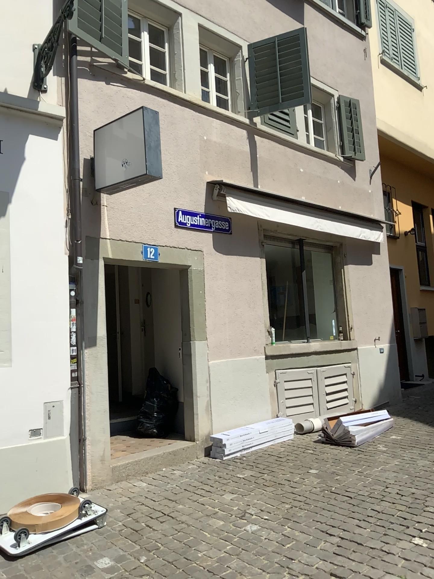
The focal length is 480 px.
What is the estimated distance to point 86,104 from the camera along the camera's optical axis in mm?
4711

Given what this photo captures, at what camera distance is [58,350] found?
13.7 feet

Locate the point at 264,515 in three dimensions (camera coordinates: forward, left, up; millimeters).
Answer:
(3570, -345, -1687)

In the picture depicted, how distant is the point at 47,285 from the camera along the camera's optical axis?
4.18m

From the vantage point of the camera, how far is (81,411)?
4.30 meters

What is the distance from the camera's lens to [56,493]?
402cm

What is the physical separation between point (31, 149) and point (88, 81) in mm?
1072

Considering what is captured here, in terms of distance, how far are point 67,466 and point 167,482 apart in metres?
0.90

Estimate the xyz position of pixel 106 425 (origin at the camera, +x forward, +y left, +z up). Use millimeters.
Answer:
(4430, 1026, -1262)

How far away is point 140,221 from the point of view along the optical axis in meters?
4.98

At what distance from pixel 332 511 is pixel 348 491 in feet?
1.34

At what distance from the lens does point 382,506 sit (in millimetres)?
3541

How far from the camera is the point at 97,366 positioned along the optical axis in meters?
4.41

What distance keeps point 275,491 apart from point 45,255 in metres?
2.81

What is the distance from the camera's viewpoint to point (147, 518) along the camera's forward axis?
3.60m

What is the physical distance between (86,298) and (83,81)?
2.16 metres

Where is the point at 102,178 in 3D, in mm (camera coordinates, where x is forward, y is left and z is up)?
(4227, 1019, 957)

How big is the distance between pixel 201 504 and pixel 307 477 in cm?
106
